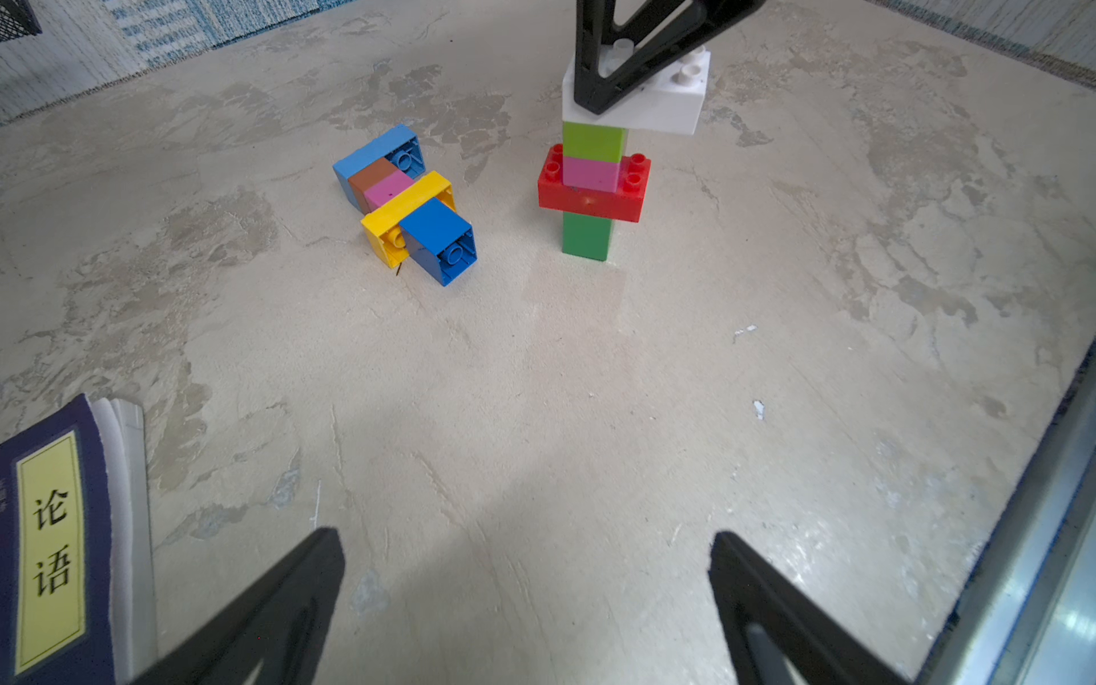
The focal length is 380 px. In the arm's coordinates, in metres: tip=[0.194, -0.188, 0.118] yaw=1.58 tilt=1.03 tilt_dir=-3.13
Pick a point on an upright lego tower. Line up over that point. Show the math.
Upright lego tower: pixel (587, 190)
Going straight down, the gripper lands at: (533, 567)
Error right in the image ≈ 0.034 m
Error up in the image ≈ 0.176 m
Image right, in the arm's axes = (cos(yaw), sin(yaw)) = (cos(1.58), sin(1.58)) = (-0.009, 1.000)
Image up, in the arm's axes = (-sin(yaw), cos(yaw)) = (-1.000, -0.009)
Move = error right × image right + error up × image up = 0.034 × (-0.009, 1.000) + 0.176 × (-1.000, -0.009) = (-0.176, 0.032) m
Goal = tip + move = (0.194, -0.188) + (-0.176, 0.032) = (0.018, -0.156) m
Length of the move = √((-0.176)² + 0.032²) = 0.179 m
Lined up before the move (within 0.02 m)? 0.179 ≥ 0.02, so no
